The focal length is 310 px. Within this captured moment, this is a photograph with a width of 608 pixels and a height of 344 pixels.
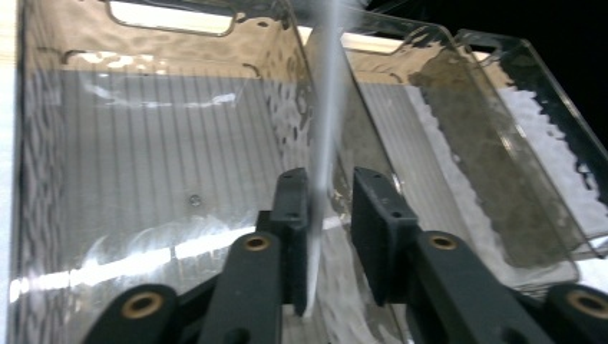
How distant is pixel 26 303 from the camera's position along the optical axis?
112 mm

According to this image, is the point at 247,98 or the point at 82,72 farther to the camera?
the point at 247,98

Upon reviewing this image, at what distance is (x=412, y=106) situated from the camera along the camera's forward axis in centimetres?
36.7

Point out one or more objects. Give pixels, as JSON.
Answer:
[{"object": "clear bin", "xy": [144, 129]}, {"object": "pale chopstick", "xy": [324, 129]}]

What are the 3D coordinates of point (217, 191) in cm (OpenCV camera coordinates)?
(-6.2, 1.4, 22.4)

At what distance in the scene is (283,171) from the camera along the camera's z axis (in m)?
0.256

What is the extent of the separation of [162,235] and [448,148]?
28.9cm

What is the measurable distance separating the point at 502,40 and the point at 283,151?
0.343m

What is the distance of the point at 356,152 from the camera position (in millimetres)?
232

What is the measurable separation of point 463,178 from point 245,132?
0.738 ft

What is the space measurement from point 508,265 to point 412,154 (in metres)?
0.137

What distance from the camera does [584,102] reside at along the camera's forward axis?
2.558 feet

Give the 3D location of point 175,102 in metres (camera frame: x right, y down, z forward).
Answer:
(-0.099, -0.054, 0.240)

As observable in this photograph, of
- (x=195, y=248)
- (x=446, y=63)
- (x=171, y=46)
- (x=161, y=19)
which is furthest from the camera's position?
(x=446, y=63)

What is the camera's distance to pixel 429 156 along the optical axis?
0.342m

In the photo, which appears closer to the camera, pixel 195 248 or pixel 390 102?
pixel 195 248

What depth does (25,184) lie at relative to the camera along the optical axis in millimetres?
120

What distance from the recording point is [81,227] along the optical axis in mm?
181
